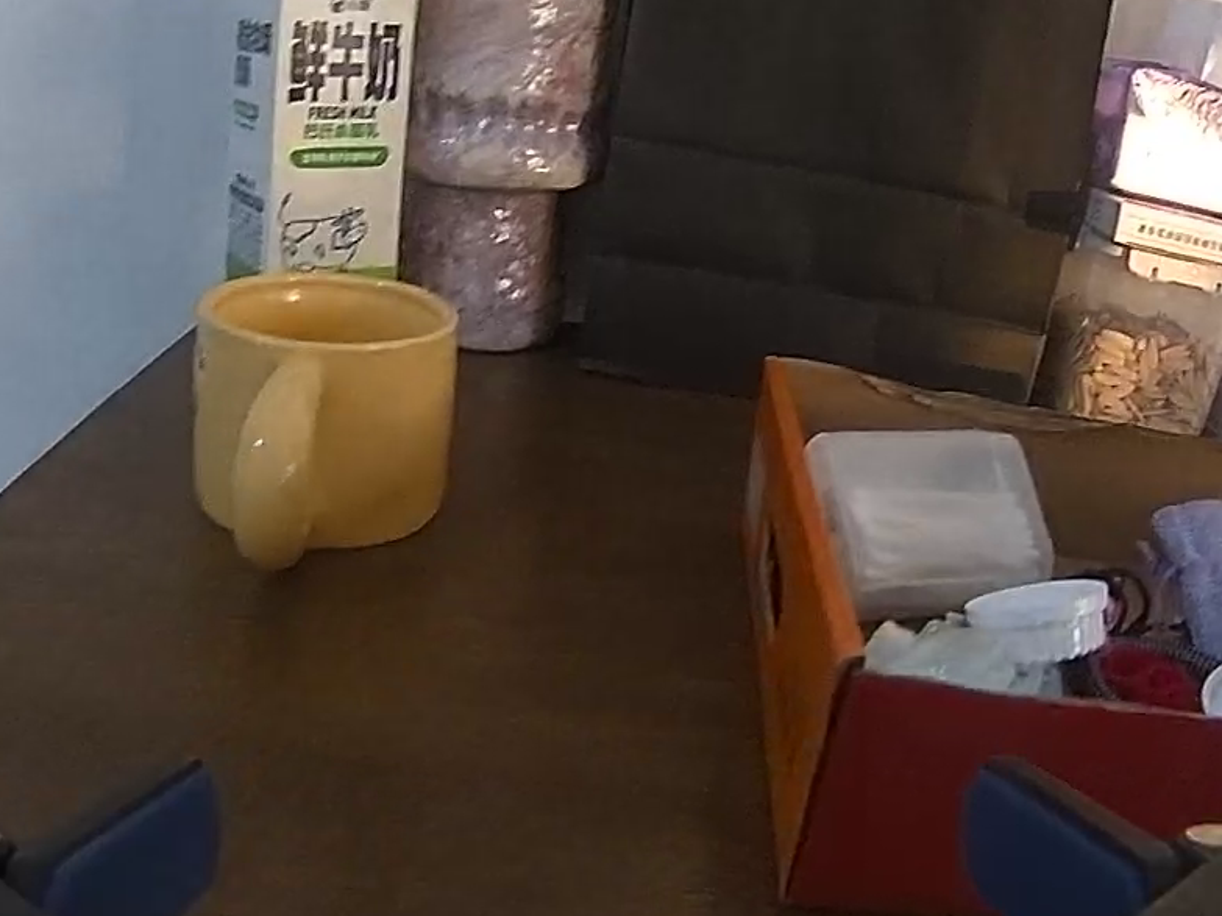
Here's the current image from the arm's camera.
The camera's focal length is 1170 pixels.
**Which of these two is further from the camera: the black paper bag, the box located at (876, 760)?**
black paper bag

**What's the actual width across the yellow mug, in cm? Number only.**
9.1

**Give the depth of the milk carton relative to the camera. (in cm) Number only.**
52.1

